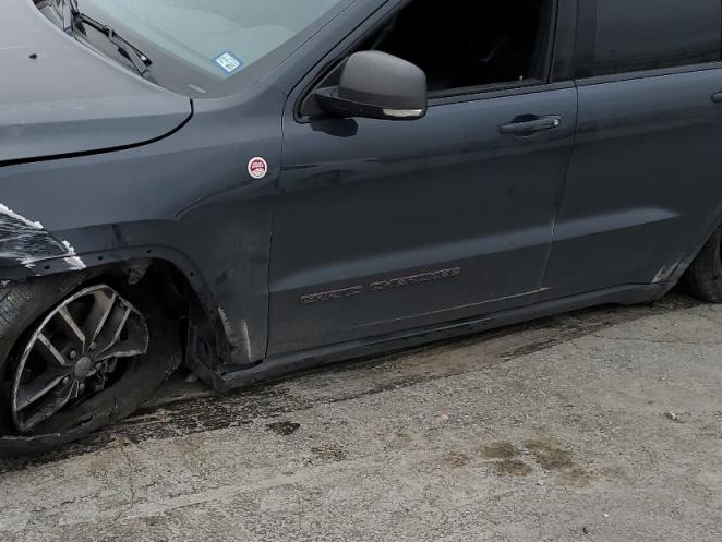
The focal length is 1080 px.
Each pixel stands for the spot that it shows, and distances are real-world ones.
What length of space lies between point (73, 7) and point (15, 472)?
180cm

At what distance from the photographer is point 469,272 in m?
3.82

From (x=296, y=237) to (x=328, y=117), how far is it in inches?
15.2

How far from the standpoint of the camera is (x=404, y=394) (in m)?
3.89

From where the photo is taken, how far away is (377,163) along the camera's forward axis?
11.2ft

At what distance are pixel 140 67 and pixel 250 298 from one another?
825 mm

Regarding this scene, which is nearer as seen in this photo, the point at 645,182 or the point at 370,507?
the point at 370,507

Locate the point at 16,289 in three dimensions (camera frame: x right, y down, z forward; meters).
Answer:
(-0.93, 0.05, 2.88)

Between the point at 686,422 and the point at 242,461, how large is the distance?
1608 mm

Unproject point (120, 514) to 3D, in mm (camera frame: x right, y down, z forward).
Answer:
(-664, 667, 2995)

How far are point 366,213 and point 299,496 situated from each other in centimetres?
90

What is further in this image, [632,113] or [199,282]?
[632,113]

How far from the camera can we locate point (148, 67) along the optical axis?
11.1ft

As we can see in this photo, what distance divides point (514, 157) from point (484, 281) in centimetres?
46

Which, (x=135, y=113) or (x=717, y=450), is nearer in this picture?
(x=135, y=113)

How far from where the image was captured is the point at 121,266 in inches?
120

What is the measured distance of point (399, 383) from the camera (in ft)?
13.0

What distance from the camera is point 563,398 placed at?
3989 millimetres

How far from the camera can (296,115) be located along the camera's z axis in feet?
10.7

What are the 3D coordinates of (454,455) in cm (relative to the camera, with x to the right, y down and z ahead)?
(29, 58, 352)

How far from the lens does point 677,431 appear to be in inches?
151
